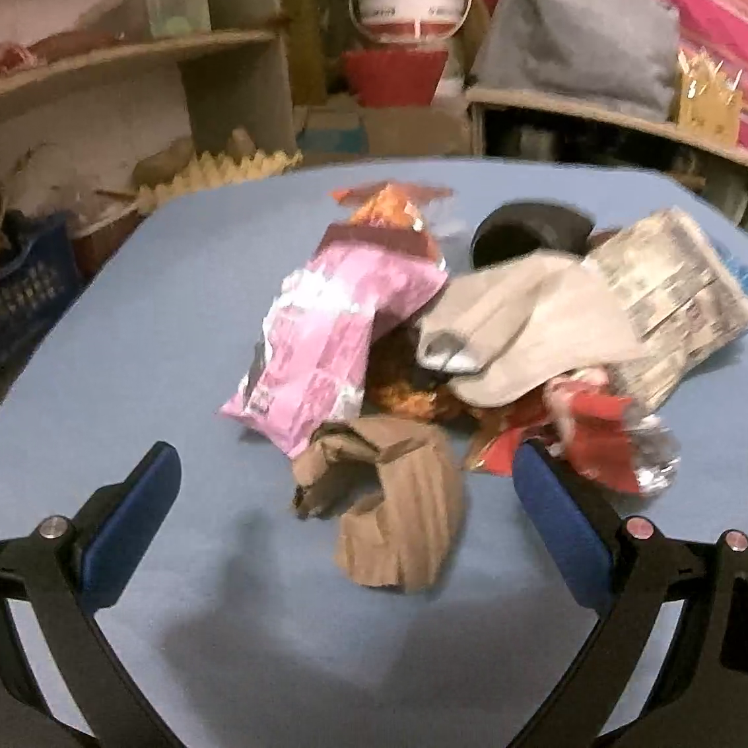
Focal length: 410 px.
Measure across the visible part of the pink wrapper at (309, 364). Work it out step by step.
Physical size ≈ 9.9 cm
Endpoints: (264, 434), (385, 249)
Size in the image = √((385 - 264)² + (434 - 249)²) = 221 px
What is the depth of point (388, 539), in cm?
11.1
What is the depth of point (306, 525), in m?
0.143
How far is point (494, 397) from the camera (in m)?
0.138
